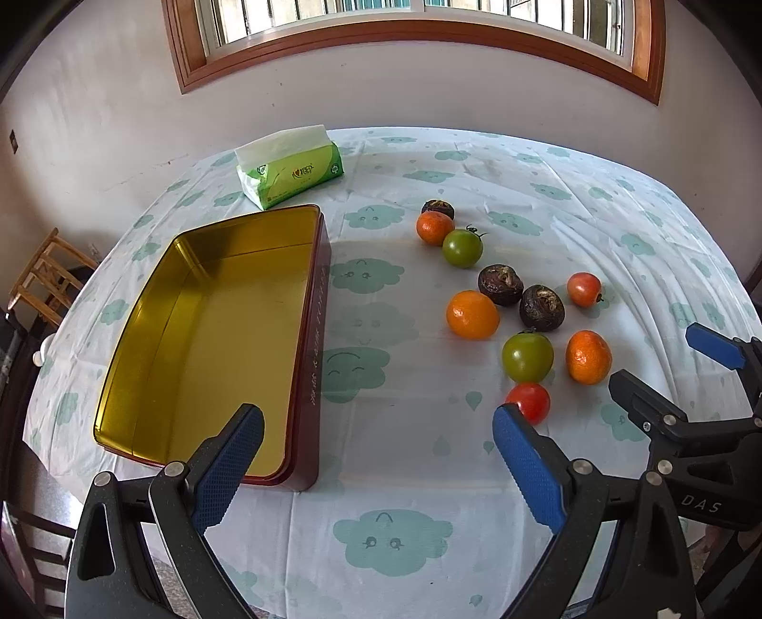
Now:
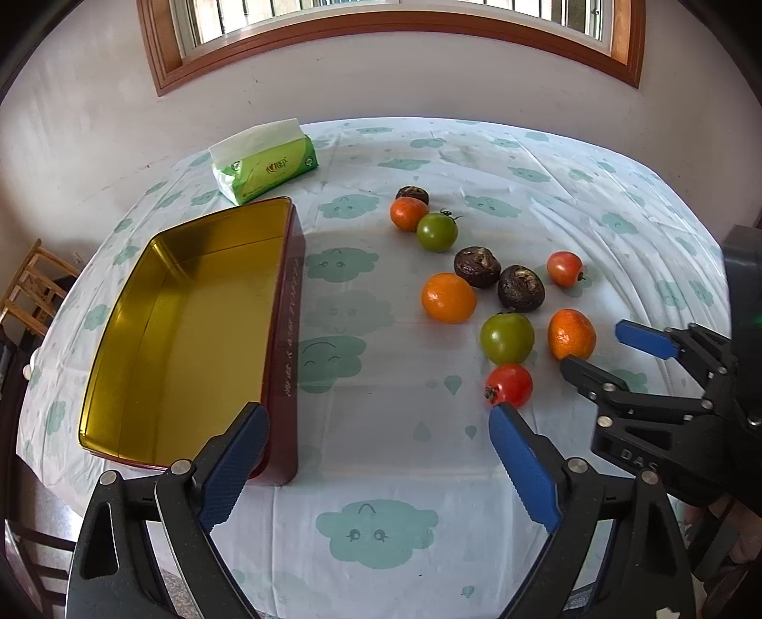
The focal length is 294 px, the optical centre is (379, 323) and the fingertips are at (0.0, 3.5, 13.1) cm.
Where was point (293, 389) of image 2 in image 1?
[317, 398]
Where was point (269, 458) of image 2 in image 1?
[293, 465]
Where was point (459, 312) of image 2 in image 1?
[482, 329]
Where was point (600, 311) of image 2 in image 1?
[615, 332]
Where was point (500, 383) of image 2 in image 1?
[519, 401]
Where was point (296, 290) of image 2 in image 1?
[322, 299]
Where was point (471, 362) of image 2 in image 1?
[492, 379]
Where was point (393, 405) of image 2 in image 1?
[415, 418]
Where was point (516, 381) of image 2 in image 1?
[534, 399]
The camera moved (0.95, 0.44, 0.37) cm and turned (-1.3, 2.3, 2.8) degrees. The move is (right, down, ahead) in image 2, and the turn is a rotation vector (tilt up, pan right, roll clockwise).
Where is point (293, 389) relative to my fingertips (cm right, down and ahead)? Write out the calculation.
Match in image 1: (317, 398)
Lens distortion: too large to triangulate
Depth ≈ 18.0 cm
Right of the camera ≈ -5.5 cm
Down from the camera ≈ 4.2 cm
From the fingertips = (right, down, depth) − fingertips = (-5.5, 4.2, 18.0) − (0.0, 3.5, 13.1) = (-5.5, 0.7, 4.9) cm
If I closed now, would that point be between the fingertips? no
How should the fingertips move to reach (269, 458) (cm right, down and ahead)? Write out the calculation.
Match in image 1: (293, 465)
Lens distortion: too large to triangulate
Depth ≈ 12.5 cm
Right of the camera ≈ -5.3 cm
Down from the camera ≈ 6.6 cm
From the fingertips = (right, down, depth) − fingertips = (-5.3, 6.6, 12.5) − (0.0, 3.5, 13.1) = (-5.3, 3.1, -0.6) cm
If I closed now, would that point be between the fingertips? no
